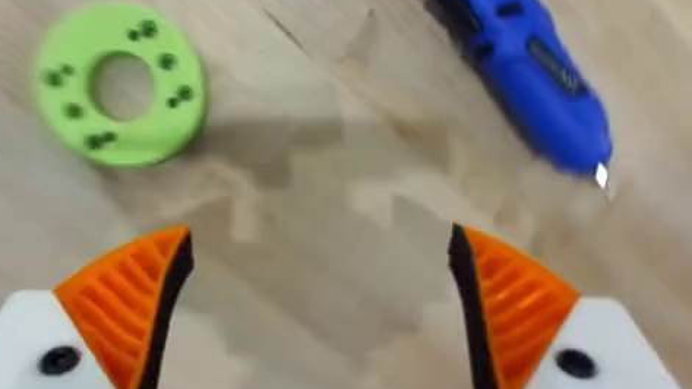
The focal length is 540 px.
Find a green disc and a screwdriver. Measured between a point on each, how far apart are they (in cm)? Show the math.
Green disc: pixel (119, 82), depth: about 30.9 cm
Screwdriver: pixel (518, 56), depth: about 30.4 cm
Gap in the image plane: about 22.9 cm
Depth gap = 30.9 - 30.4 = 0.5 cm
Straight-line distance = sqrt(gap in the image plane^2 + depth gap^2) = sqrt(22.9^2 + 0.5^2) = 22.9 cm
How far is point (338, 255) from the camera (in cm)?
35.0
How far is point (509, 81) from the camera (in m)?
0.314
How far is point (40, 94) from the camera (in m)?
0.288
